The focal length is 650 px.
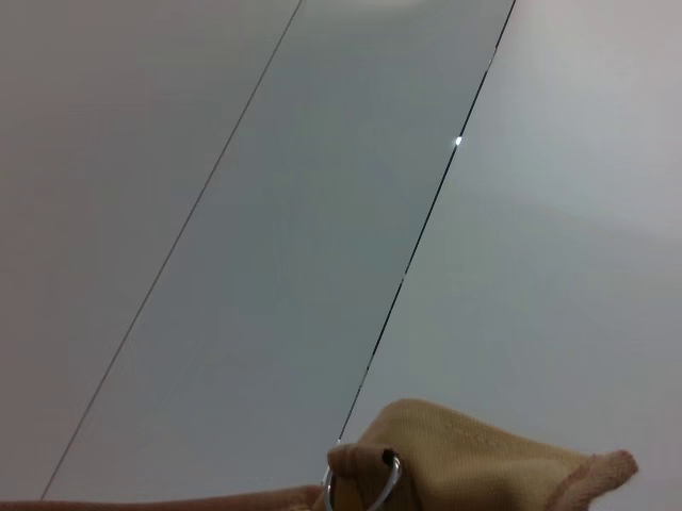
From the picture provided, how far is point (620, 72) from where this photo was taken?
942 millimetres

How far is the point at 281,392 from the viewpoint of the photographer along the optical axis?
2.349 ft

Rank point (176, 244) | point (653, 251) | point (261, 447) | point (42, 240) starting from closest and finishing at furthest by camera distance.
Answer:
point (42, 240), point (176, 244), point (261, 447), point (653, 251)

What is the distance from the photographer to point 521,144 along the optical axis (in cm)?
94.7

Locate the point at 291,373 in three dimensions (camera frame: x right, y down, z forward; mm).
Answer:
(-47, 128, 724)

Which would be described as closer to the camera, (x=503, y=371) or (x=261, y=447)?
(x=261, y=447)

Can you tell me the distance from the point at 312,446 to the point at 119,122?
19.13 inches

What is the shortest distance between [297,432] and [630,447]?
1.312 feet

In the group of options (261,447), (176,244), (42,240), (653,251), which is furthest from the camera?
(653,251)

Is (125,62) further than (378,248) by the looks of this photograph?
No

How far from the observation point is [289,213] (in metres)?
0.66

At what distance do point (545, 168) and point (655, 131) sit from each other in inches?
6.02

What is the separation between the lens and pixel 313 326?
74.0 cm

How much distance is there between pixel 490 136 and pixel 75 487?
0.72 meters

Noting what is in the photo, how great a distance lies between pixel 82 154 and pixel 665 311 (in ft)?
2.35

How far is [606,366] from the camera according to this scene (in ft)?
2.72

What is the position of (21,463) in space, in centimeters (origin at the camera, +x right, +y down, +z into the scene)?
(-22.0, 14.5, 46.3)

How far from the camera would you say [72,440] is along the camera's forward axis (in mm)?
495

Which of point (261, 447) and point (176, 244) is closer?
point (176, 244)

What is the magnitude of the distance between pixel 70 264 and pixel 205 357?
0.17m

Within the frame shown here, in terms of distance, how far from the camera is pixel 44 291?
455 millimetres

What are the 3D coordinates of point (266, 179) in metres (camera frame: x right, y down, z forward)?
(-0.064, -0.075, 0.618)

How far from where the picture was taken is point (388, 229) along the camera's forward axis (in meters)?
0.83
